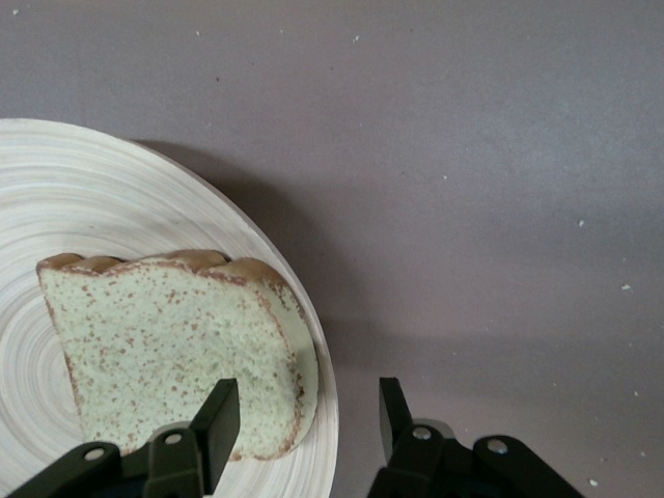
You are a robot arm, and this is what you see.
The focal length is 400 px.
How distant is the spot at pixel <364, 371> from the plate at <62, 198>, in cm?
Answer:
18.8
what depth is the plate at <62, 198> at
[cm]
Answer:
20.5
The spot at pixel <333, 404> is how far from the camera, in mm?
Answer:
195
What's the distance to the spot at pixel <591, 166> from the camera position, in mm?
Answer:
205
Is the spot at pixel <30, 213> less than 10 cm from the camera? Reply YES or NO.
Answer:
NO
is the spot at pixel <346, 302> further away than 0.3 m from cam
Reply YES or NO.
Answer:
NO
